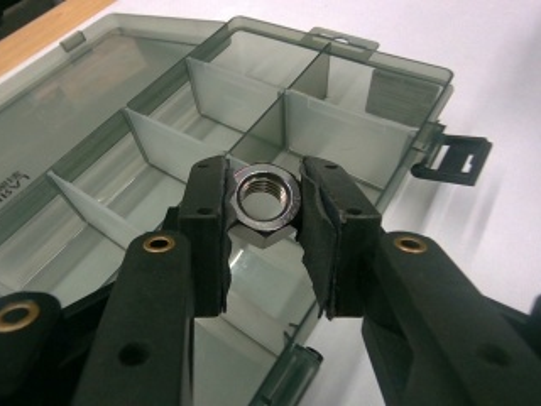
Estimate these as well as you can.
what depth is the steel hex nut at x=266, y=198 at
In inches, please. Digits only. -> 4.8
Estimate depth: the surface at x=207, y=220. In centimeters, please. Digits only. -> 7.9
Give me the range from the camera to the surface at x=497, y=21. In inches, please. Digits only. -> 11.0
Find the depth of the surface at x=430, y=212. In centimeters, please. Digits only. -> 18.5
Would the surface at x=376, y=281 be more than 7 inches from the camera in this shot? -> Nope
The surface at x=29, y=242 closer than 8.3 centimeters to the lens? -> Nope
